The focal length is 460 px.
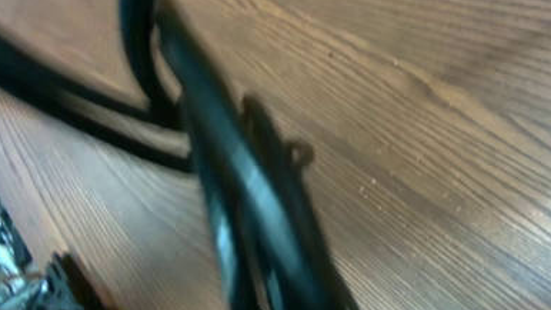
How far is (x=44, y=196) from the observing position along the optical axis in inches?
25.09

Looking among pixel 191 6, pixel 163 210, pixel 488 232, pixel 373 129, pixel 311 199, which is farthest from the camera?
pixel 191 6

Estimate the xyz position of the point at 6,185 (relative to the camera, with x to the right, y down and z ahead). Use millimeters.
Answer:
(-402, 46, 720)

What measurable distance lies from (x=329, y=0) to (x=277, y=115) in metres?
0.103

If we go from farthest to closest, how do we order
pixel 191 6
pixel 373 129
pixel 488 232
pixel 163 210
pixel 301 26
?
pixel 191 6 → pixel 163 210 → pixel 301 26 → pixel 373 129 → pixel 488 232

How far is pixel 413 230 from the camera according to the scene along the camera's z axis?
0.306 meters

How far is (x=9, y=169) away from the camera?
72.1cm

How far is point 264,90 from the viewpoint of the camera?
1.376 feet

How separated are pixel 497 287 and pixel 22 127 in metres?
0.695

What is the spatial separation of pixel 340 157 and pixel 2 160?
0.613m

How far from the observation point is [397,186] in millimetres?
320

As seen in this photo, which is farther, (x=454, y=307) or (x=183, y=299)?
(x=183, y=299)

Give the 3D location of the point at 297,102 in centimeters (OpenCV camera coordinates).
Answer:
(1.9, -4.4, 39.3)

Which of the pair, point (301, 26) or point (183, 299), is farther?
point (183, 299)

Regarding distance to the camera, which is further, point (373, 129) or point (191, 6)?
point (191, 6)

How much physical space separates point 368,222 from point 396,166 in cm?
4.4

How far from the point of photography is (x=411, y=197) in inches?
12.26

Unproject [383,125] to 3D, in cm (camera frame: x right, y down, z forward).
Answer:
(7.9, -2.2, 33.7)

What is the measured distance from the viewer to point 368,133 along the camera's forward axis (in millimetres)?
343

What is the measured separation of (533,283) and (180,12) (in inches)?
16.98

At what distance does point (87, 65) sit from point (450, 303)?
539 millimetres

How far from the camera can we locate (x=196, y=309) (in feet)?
1.382

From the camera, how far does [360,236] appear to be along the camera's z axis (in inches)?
13.01
